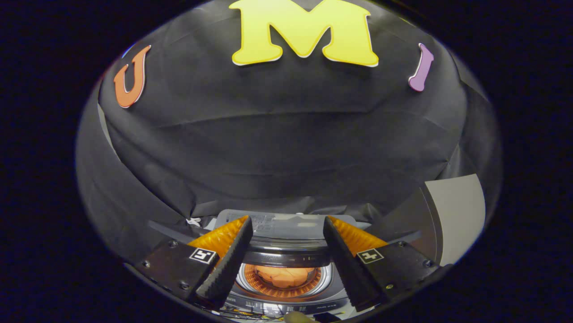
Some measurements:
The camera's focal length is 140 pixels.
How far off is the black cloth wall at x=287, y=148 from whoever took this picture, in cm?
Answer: 50.5 cm
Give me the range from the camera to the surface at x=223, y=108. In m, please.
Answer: 0.360 m
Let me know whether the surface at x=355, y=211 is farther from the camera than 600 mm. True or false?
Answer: True
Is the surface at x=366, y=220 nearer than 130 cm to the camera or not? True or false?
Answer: True
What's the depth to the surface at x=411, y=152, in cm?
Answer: 53.4 cm
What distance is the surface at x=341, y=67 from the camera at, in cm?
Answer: 27.6 cm
